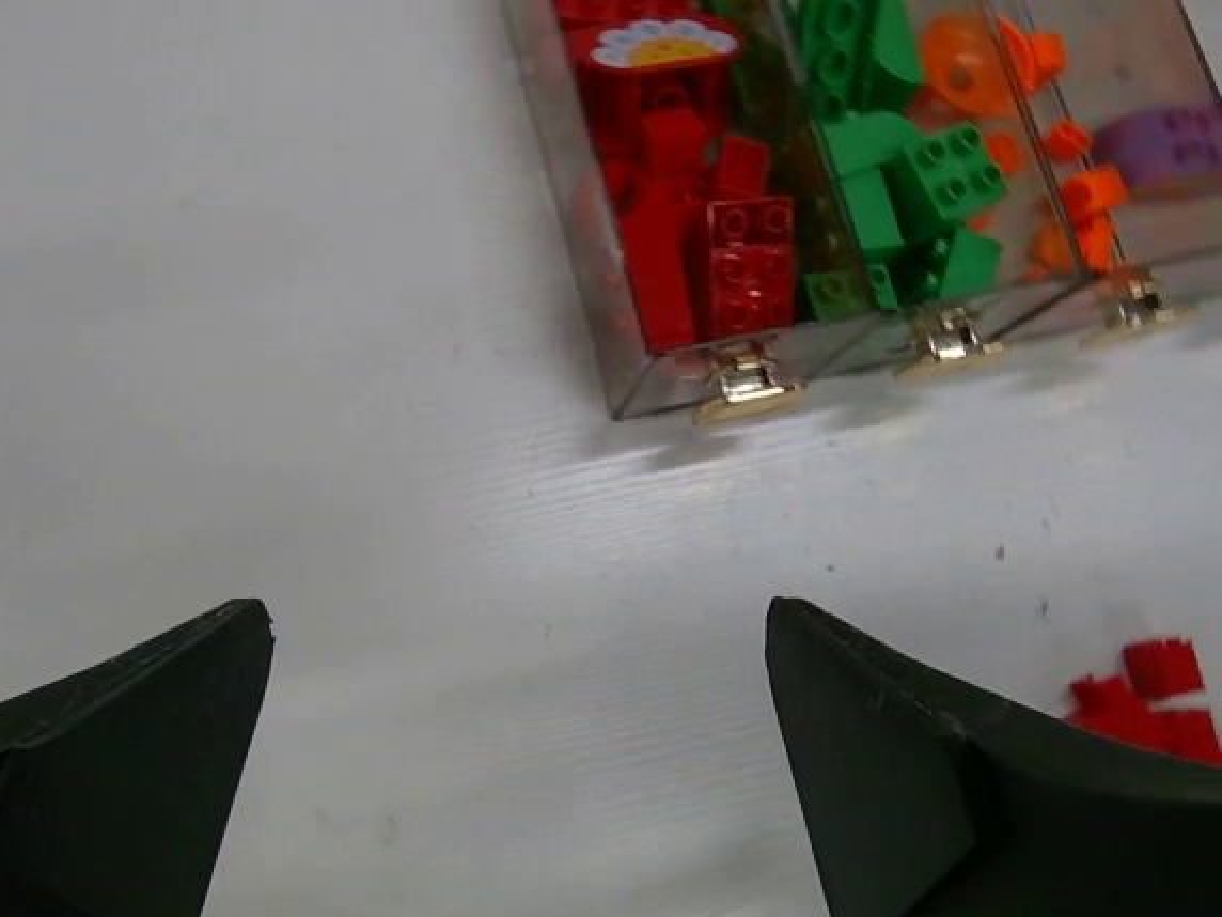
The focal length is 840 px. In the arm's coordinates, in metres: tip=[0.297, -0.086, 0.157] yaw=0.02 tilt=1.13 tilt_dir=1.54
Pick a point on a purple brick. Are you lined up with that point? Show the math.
Purple brick: pixel (1167, 148)
Going straight down, the gripper lands at: (484, 669)
Offset right in the image ≈ 0.283 m
Offset up in the image ≈ 0.212 m
Image right, in the arm's axes = (cos(yaw), sin(yaw)) = (cos(0.02), sin(0.02)) = (1.000, 0.020)
Image up, in the arm's axes = (-sin(yaw), cos(yaw)) = (-0.020, 1.000)
Move = offset right × image right + offset up × image up = 0.283 × (1.000, 0.020) + 0.212 × (-0.020, 1.000) = (0.279, 0.218) m
Goal = tip + move = (0.297, -0.086) + (0.279, 0.218) = (0.576, 0.132) m
Length of the move = √(0.279² + 0.218²) = 0.354 m
Lined up (within 0.02 m)? 0.354 ≥ 0.02, so no
